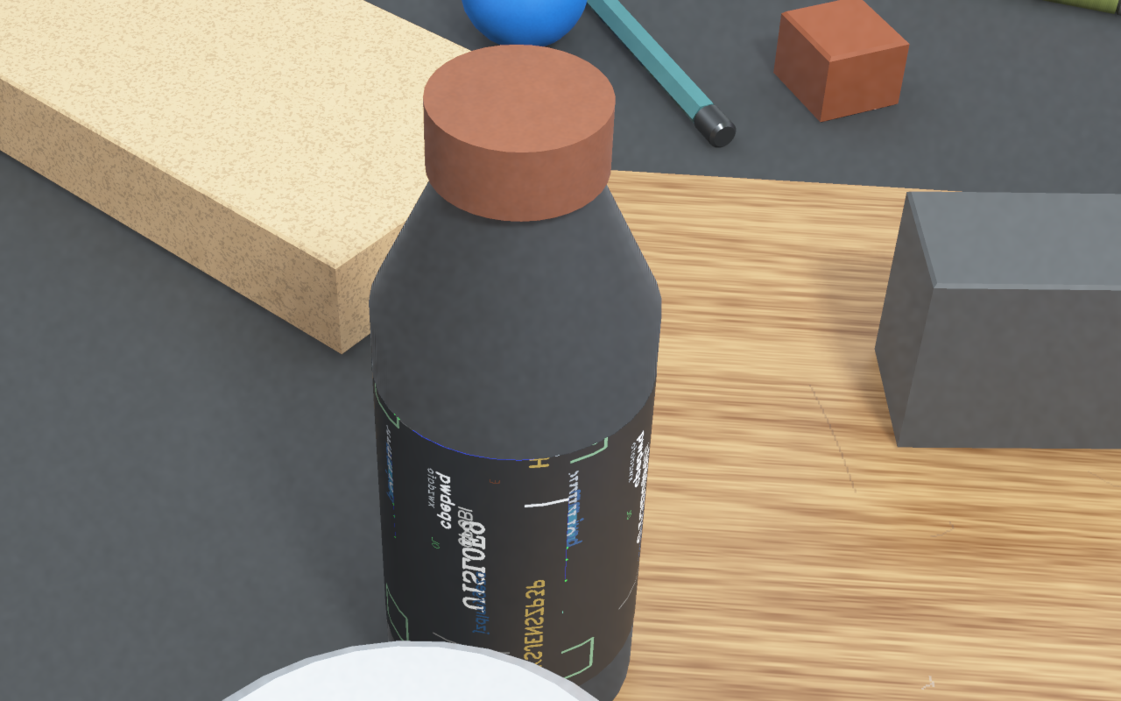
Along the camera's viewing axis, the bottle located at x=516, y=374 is 277 mm out.
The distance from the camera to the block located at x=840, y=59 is 497 mm.
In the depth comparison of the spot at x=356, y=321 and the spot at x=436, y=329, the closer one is the spot at x=436, y=329.
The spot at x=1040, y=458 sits 407 mm from the camera.
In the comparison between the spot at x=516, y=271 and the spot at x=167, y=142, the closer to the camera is the spot at x=516, y=271.
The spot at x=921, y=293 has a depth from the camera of 384 mm.
